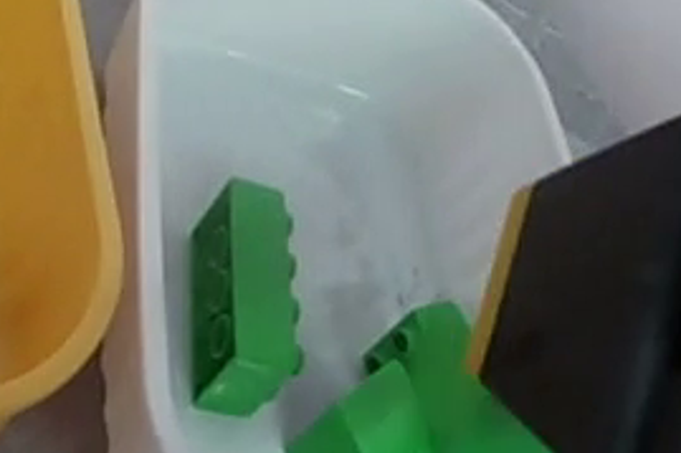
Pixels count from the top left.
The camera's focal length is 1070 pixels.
Input: The small green brick at (241, 264) — real length? No need to be exact.
Output: 3 inches.
Input: what depth is the small green brick at (241, 264) at
No need to be exact.
Output: 12 inches.
